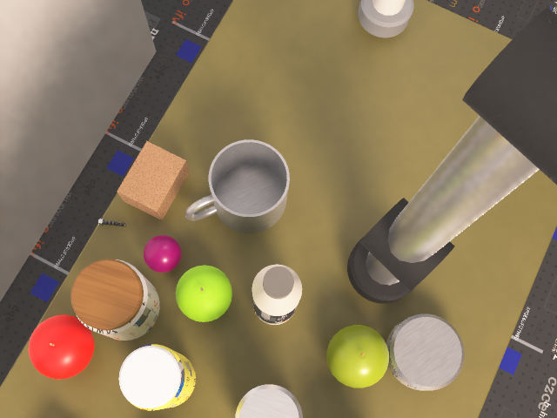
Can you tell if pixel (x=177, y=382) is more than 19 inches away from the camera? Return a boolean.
true

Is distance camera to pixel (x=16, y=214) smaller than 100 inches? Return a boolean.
true

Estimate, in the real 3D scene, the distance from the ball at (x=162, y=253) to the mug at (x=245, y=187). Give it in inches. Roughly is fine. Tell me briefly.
5 inches or so.

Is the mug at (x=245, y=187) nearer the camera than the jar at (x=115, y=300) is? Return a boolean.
false

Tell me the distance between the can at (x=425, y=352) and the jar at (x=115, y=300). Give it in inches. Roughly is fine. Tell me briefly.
14 inches or so.

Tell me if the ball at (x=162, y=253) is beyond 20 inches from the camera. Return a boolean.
true

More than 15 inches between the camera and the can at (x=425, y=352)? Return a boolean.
true

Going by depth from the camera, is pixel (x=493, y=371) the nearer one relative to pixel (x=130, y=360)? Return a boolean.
false

